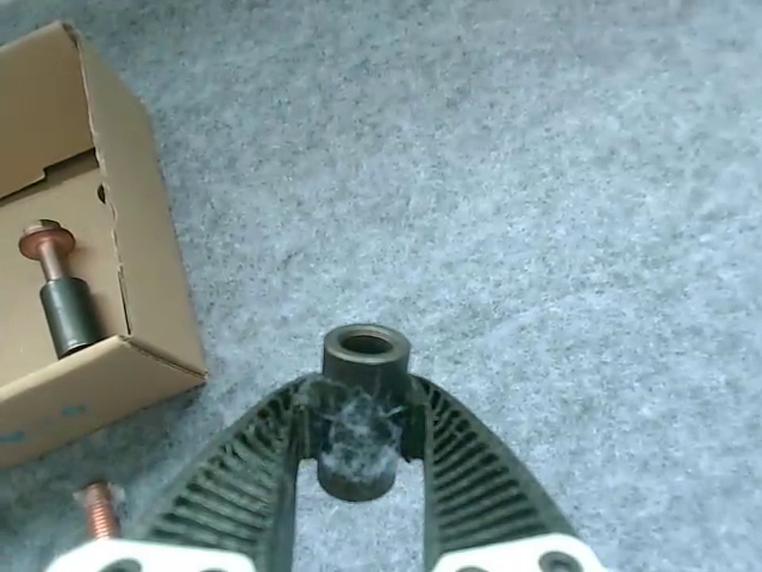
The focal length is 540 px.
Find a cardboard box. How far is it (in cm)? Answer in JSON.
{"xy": [77, 154], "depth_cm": 26.3}
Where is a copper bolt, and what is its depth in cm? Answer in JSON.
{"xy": [45, 243], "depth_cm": 22.8}
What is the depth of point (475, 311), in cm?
19.8
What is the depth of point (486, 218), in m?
0.211
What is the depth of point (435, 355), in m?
0.194
